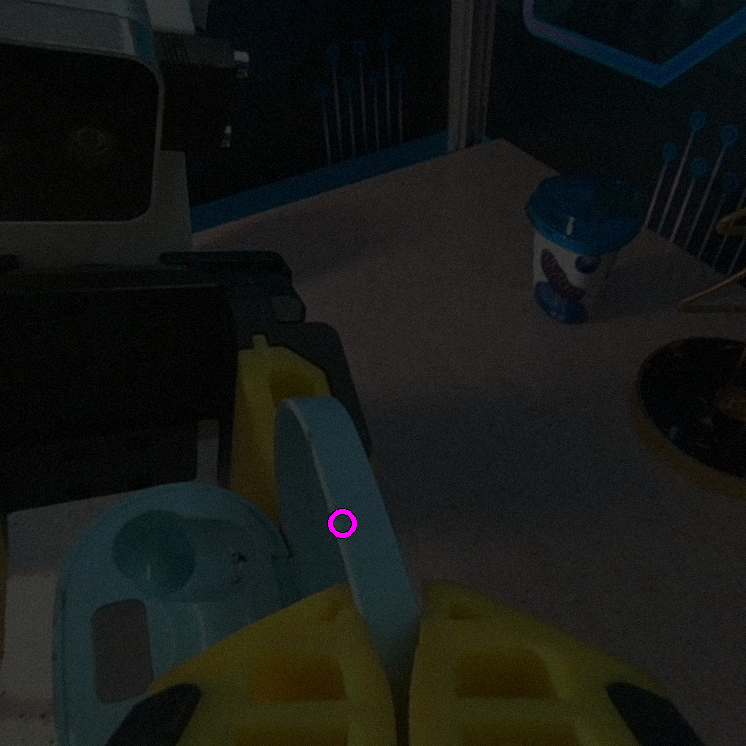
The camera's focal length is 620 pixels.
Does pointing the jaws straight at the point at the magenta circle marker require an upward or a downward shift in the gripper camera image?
up
